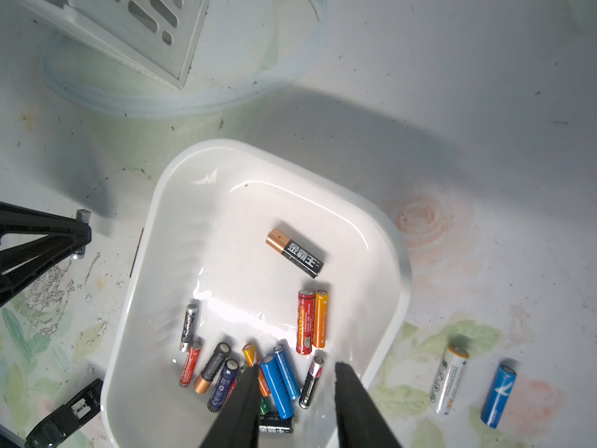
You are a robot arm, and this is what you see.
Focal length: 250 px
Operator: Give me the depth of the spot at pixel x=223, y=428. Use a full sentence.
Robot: The depth of the spot at pixel x=223, y=428 is 6.3 centimeters.
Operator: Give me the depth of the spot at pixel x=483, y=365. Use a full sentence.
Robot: The depth of the spot at pixel x=483, y=365 is 19.5 centimeters.
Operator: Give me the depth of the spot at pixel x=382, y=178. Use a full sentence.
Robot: The depth of the spot at pixel x=382, y=178 is 19.6 centimeters.
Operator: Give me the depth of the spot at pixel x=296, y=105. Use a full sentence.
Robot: The depth of the spot at pixel x=296, y=105 is 20.4 centimeters.
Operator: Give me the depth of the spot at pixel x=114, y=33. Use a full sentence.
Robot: The depth of the spot at pixel x=114, y=33 is 14.8 centimeters.
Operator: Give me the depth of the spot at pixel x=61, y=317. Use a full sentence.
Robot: The depth of the spot at pixel x=61, y=317 is 27.7 centimeters.
